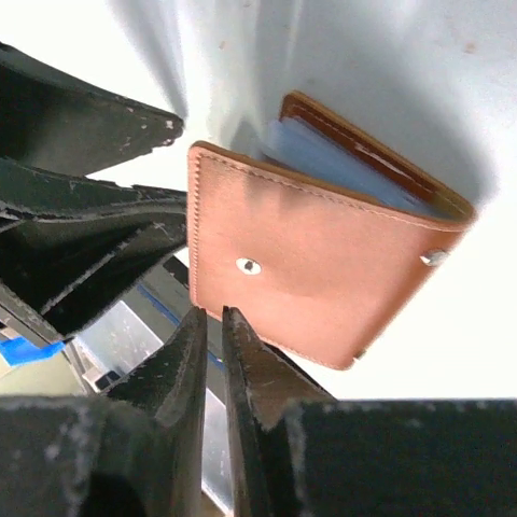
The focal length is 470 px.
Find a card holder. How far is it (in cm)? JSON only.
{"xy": [315, 252], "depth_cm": 15.4}
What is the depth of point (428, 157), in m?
0.134
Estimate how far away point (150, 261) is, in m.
0.184
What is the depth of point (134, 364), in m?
0.581
